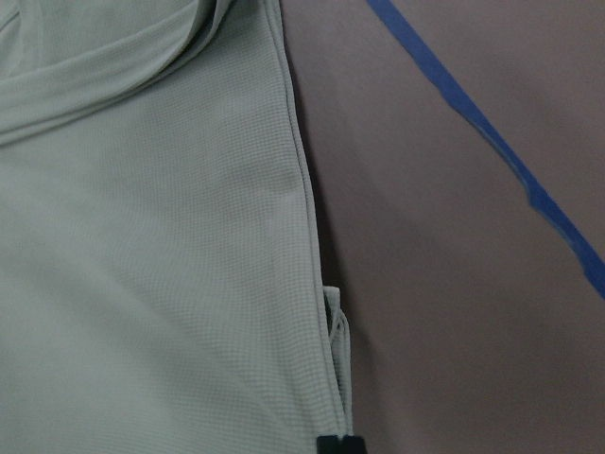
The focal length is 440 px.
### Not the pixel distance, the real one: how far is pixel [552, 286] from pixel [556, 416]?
around 6.0 centimetres

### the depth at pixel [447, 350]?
around 21.8 centimetres

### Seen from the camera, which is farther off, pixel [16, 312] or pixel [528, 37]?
pixel [16, 312]

